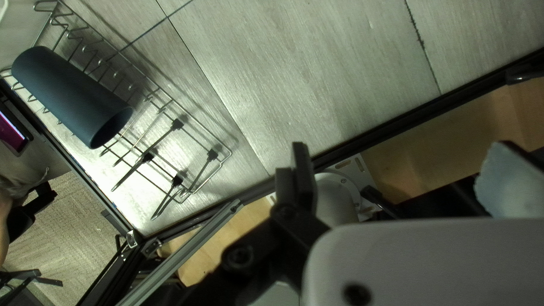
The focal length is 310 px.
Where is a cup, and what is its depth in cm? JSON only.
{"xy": [70, 96], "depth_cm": 42.9}
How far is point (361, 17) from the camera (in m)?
0.436
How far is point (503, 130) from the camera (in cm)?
48.5
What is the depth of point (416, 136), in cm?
50.0
